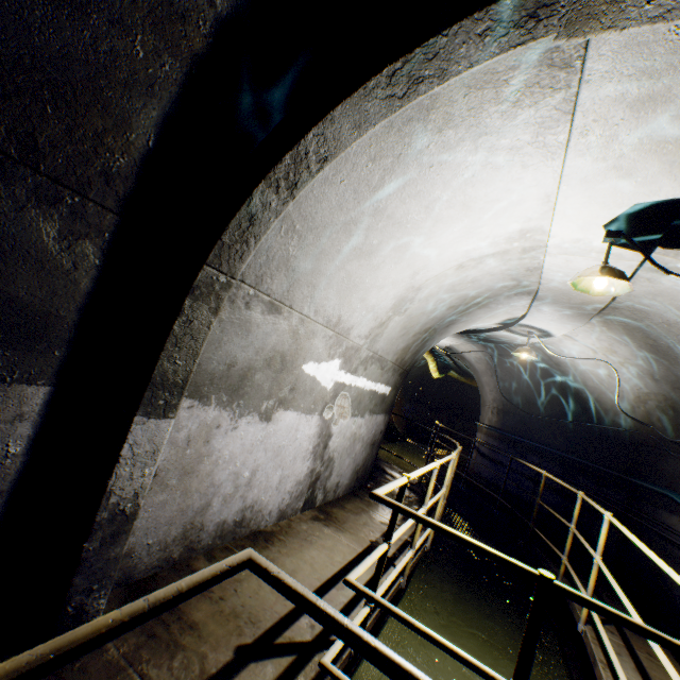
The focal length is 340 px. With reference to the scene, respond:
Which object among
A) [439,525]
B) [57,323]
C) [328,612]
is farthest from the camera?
[439,525]

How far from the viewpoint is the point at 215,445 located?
2.75 m

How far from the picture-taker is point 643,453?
5898 mm

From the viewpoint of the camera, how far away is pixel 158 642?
201 centimetres

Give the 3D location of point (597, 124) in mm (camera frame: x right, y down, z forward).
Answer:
(1566, -1308, 2066)

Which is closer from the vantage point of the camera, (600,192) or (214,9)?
(214,9)

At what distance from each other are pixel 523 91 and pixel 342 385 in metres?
3.30

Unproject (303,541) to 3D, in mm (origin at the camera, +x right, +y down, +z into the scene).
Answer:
(-394, 2162, 3650)

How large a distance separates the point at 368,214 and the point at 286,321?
114 cm

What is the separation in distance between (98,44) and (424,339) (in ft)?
17.9

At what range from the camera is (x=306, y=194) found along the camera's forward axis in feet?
7.68

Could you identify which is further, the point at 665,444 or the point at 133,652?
the point at 665,444

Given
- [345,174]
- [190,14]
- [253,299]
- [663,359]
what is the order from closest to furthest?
[190,14], [345,174], [253,299], [663,359]

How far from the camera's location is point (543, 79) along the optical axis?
77.9 inches

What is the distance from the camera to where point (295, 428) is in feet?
12.2

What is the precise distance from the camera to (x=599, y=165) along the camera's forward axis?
235 cm

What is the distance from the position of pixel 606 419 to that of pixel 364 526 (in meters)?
5.60

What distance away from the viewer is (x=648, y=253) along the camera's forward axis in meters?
3.30

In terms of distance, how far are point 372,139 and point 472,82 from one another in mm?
641

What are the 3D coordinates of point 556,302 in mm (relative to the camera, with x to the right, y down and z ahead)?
(3118, -544, 4902)

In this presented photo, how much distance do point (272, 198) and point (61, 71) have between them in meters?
0.96

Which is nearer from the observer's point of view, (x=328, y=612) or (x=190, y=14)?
(x=328, y=612)

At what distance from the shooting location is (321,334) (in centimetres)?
354
